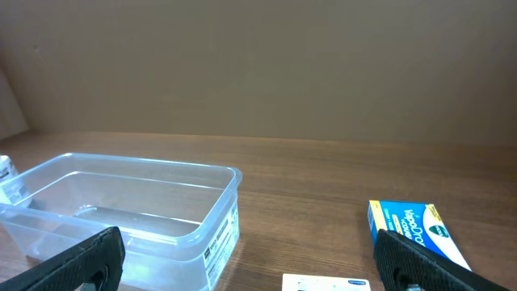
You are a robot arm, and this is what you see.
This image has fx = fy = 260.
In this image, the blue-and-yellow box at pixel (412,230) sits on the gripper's right.
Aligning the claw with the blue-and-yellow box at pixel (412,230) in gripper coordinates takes 18 centimetres to the right and 14 centimetres down.
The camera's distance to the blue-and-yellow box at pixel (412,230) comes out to 30 centimetres.
